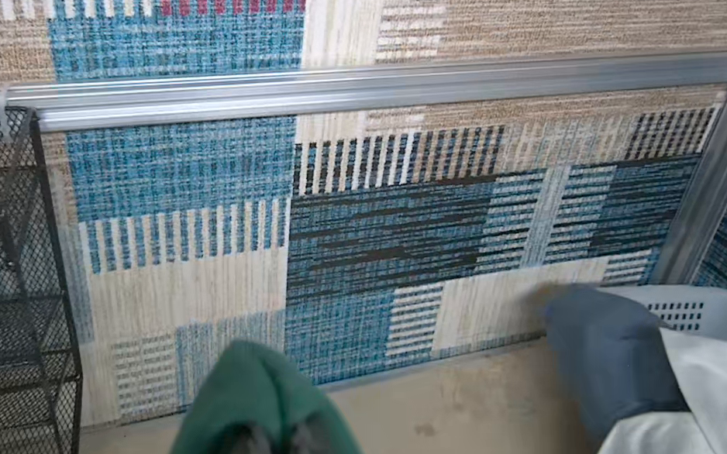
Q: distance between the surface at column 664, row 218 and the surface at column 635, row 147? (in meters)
Just about 0.145 m.
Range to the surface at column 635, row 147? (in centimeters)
About 70.3 cm.
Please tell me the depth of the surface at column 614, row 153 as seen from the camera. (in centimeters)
Maybe 69.5 cm.
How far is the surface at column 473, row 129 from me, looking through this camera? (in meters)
0.592 m or so.
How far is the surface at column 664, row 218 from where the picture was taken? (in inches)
Close to 31.5 in.
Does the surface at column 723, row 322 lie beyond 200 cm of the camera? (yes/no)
no
